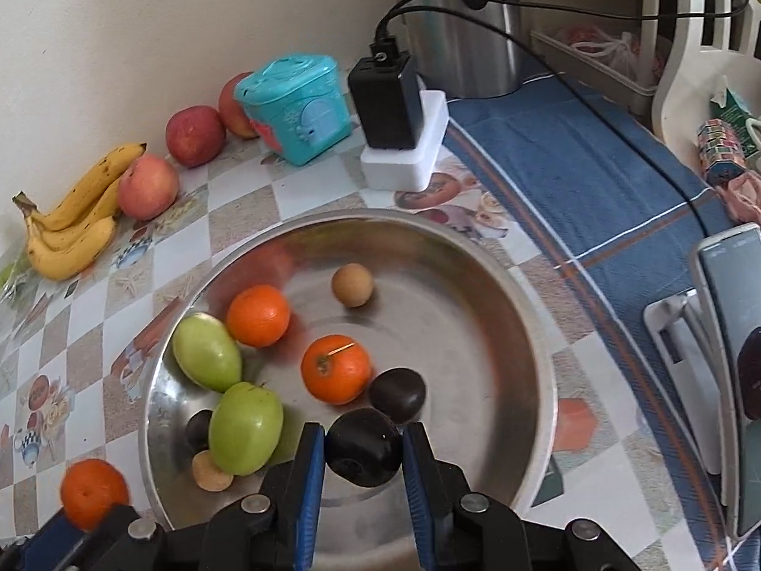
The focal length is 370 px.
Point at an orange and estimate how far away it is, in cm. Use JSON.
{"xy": [335, 366], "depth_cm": 18.5}
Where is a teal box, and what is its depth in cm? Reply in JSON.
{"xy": [295, 103], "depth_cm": 25.9}
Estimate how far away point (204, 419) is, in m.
0.21
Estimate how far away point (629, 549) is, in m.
0.13
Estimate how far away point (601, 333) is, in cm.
18.4
